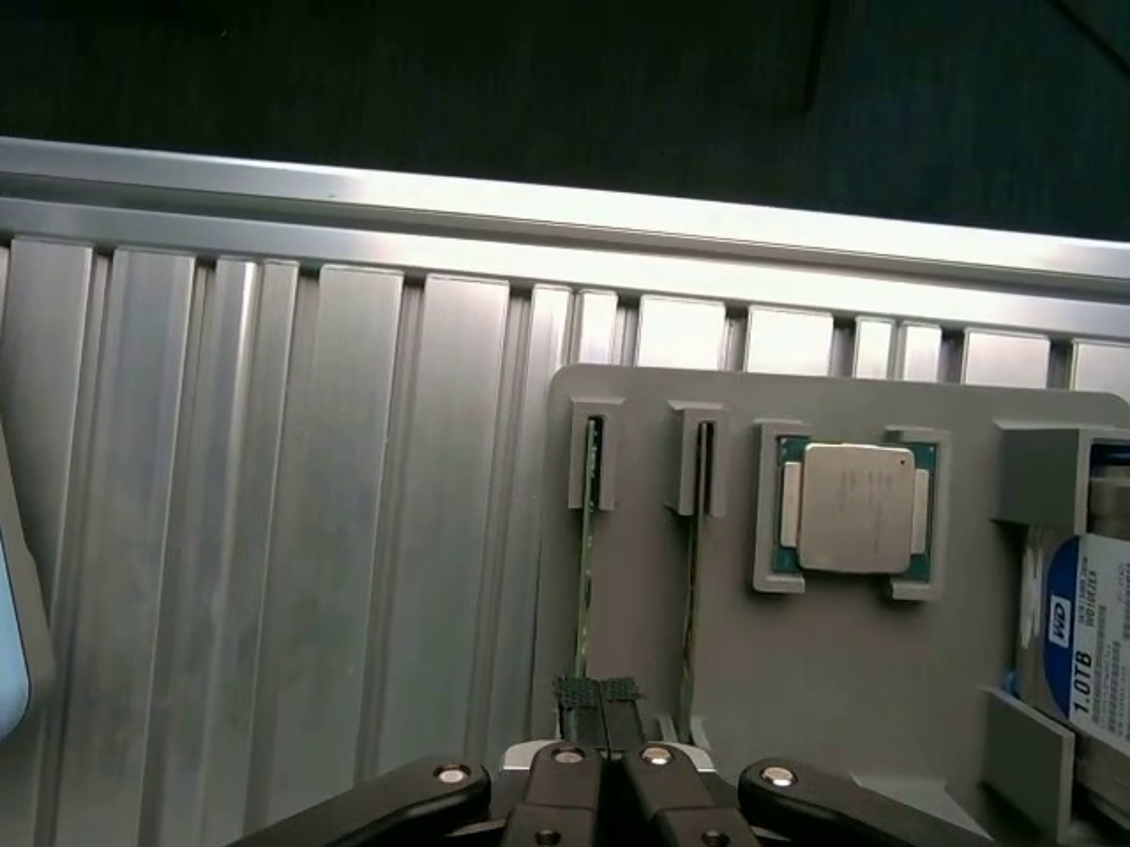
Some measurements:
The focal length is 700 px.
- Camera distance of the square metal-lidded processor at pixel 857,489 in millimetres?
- 232 mm
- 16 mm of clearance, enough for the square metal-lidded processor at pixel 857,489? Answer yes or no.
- no
